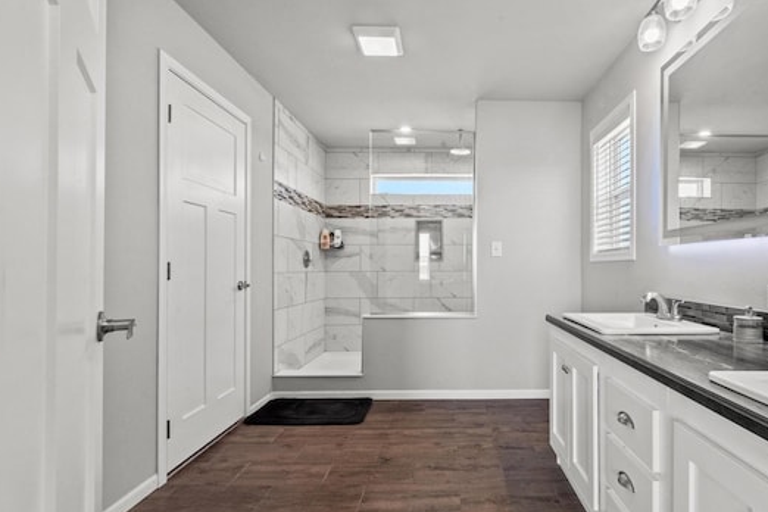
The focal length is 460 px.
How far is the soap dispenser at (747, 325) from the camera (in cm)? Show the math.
Endpoints: (748, 306), (748, 342)
Actual size ≈ 13.0 cm
Size in the image = 342 - 306 = 36 px
Depth = focal length · actual size / size in the image = 460 · 13.0 / 36 = 166.1 cm
